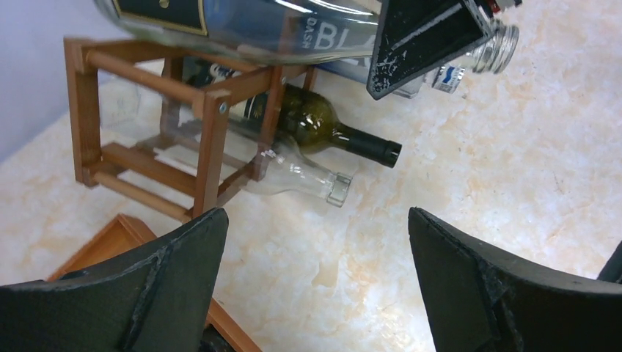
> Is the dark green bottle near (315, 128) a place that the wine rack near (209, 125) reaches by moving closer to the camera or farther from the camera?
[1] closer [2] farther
2
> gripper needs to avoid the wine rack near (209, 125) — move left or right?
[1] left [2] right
2
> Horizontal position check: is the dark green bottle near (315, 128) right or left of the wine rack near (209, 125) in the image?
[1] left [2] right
2
